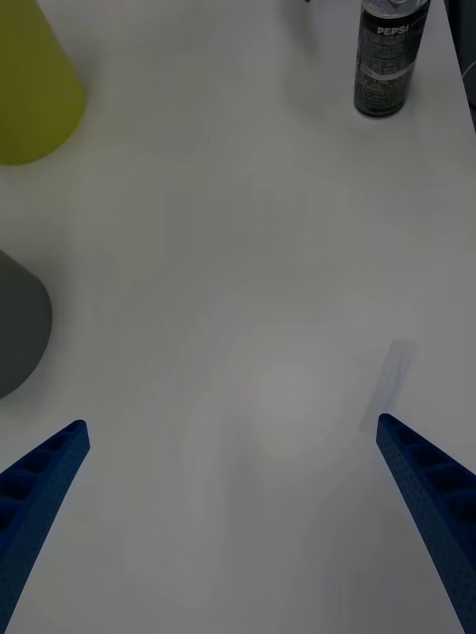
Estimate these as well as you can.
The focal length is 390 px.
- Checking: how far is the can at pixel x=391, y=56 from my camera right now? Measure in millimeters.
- Close to 342 mm.
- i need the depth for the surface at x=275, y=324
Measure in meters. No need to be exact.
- I'd estimate 0.37 m.
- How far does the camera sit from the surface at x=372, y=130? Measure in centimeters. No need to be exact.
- 41 cm from the camera.
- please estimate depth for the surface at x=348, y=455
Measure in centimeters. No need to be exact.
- I'd estimate 32 cm.
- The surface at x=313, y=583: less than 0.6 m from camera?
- Yep.
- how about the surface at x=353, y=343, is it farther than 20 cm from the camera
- Yep.
